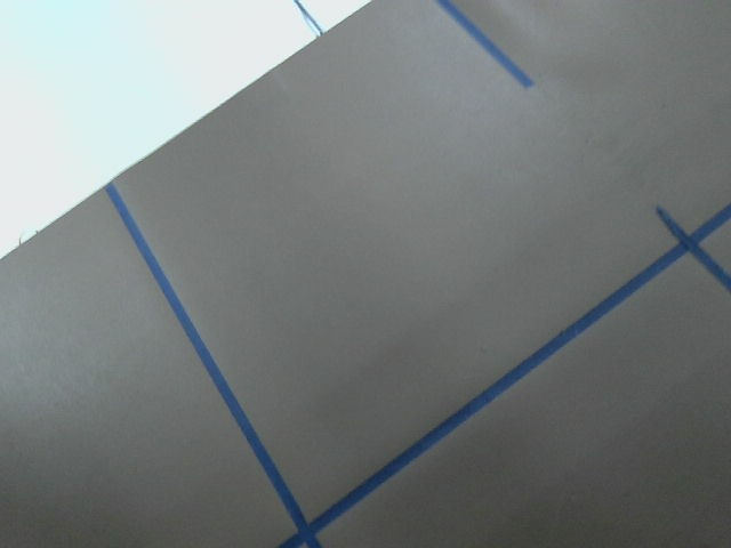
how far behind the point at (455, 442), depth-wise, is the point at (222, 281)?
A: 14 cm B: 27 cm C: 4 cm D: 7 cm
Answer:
D
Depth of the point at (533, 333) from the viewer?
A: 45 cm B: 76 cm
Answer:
A
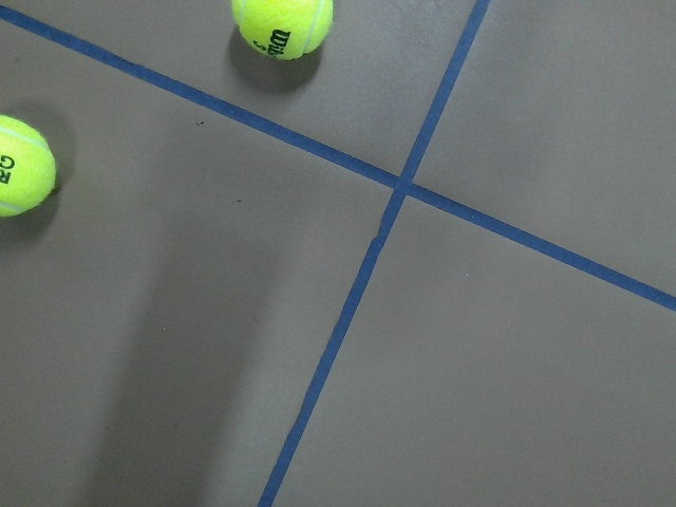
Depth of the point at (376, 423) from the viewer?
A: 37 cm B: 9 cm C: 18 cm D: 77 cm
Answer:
A
